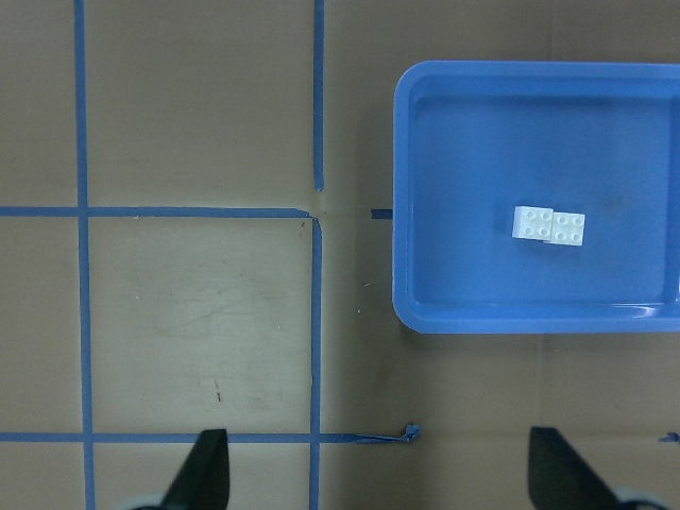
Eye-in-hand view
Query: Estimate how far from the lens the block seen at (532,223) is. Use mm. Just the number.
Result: 495
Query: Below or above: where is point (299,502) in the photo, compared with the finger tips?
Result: below
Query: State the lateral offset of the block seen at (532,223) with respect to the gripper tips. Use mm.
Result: right 179
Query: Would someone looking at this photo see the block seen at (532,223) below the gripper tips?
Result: no
